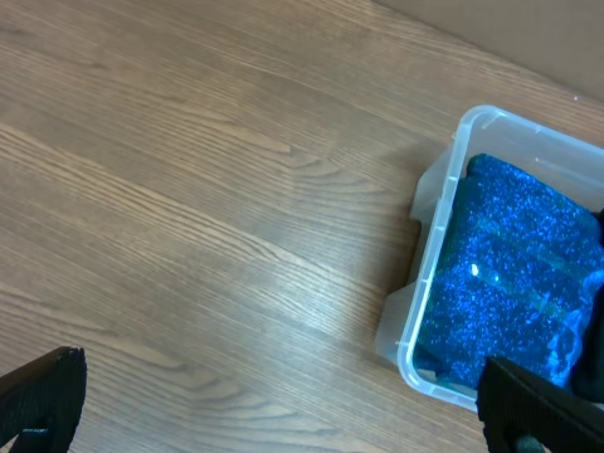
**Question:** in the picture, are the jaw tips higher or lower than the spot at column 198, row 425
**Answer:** higher

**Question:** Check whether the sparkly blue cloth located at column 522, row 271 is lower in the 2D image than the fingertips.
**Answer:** no

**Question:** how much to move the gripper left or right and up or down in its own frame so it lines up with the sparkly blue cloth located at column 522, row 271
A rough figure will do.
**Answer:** right: 0.22 meters, down: 0.13 meters

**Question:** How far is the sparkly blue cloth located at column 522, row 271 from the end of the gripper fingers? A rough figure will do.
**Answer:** 0.35 meters

